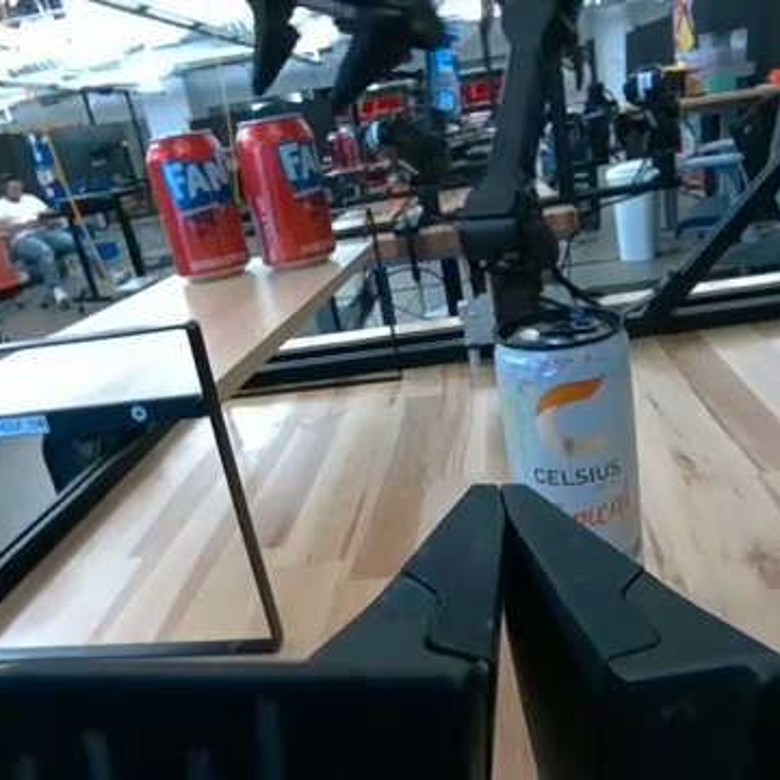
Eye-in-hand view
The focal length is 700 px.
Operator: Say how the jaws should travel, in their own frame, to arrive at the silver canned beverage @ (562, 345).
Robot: right by 38 millimetres, down by 21 millimetres and forward by 173 millimetres
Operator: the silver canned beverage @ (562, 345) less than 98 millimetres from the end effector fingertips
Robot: no
